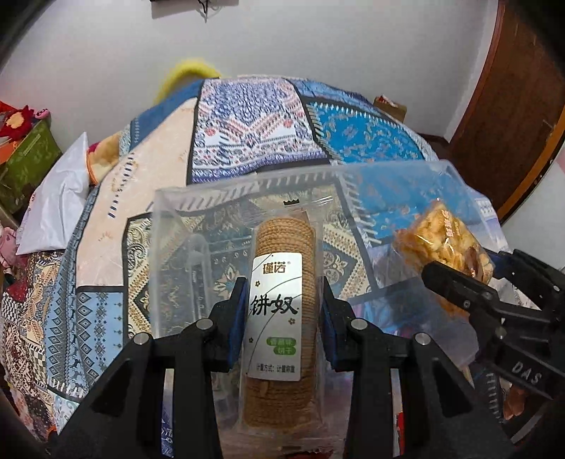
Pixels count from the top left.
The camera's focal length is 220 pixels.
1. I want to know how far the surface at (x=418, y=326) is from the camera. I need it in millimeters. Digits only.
155
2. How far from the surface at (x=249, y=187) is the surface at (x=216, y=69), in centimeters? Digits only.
103.6
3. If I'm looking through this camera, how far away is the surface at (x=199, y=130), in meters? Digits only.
0.262
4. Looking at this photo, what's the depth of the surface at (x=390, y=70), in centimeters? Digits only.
99.3
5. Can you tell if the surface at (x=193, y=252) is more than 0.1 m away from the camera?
yep
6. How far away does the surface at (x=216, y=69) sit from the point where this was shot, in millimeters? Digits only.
850
